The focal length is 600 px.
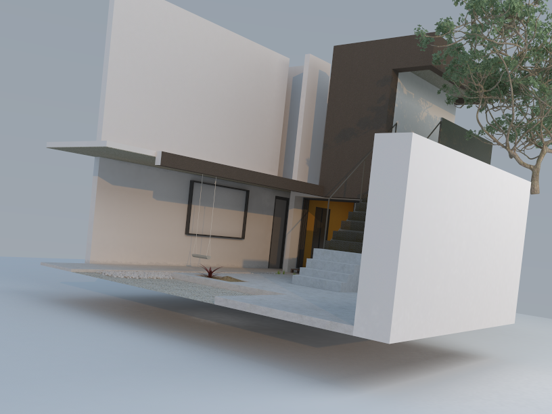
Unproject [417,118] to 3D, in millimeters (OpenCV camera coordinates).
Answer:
(3569, -2230, 15145)

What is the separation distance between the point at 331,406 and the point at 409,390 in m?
1.46

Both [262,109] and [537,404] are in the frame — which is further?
[262,109]

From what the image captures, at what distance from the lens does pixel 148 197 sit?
525 inches

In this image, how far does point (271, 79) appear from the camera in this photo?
16.2 m

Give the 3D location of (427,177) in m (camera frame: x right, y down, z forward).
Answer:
(1.77, -0.34, 6.98)

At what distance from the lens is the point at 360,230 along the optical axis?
40.8 feet

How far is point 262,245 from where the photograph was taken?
1629cm

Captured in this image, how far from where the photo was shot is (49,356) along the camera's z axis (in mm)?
7028

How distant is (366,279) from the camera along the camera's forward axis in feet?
22.4

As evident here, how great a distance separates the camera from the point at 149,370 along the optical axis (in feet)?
22.5

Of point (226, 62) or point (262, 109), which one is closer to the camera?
point (226, 62)

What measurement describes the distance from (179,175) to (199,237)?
162 centimetres

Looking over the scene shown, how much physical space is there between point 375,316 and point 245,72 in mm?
10098

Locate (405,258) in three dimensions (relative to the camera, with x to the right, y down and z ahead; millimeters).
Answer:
(1465, 577, 6692)

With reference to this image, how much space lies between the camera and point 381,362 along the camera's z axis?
28.1 ft

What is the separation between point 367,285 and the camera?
679cm

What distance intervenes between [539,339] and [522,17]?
22.4 feet

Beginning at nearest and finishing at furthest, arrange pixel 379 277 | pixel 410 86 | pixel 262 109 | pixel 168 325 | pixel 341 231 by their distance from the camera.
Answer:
pixel 379 277
pixel 168 325
pixel 341 231
pixel 410 86
pixel 262 109

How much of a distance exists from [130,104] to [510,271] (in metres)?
8.28

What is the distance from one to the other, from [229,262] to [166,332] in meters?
6.13

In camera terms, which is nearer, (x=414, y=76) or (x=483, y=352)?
(x=483, y=352)

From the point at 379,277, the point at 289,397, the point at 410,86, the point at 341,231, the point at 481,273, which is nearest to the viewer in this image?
the point at 289,397
